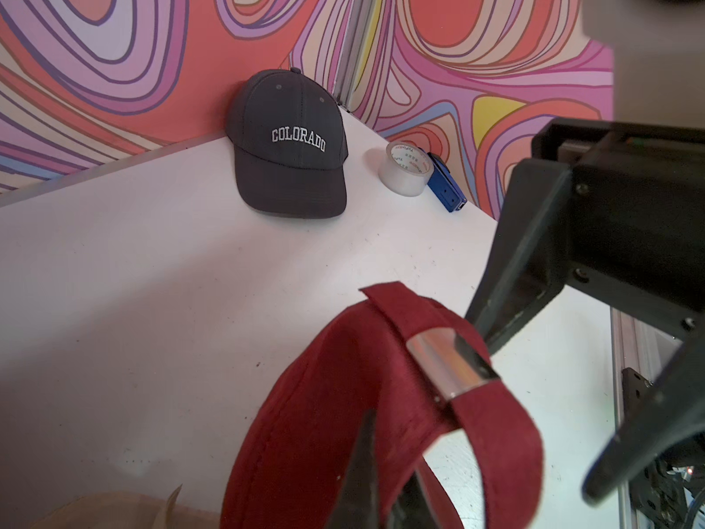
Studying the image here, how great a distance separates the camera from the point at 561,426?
13.95 inches

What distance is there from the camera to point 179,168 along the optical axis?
42.8 centimetres

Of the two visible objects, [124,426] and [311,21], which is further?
[311,21]

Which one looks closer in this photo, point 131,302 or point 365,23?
point 131,302

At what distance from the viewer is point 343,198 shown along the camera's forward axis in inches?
18.64

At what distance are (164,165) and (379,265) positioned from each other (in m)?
0.32

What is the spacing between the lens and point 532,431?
7.2 cm

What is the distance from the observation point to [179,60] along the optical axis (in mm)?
419

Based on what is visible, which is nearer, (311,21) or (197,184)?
(197,184)

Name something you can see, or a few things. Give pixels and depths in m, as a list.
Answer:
- tape roll [404,169]: 0.517 m

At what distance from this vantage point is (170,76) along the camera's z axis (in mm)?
423

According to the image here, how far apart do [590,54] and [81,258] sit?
73.3 centimetres

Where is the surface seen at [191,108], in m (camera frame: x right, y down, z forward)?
(-0.243, -0.224, 0.472)

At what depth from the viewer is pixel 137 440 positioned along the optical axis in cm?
24.9

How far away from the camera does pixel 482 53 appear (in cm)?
52.7

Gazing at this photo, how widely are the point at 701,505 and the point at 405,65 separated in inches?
31.51

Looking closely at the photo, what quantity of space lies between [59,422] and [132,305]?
98 millimetres

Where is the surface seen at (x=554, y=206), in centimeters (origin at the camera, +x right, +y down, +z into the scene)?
(8.0, -2.1, 10.9)
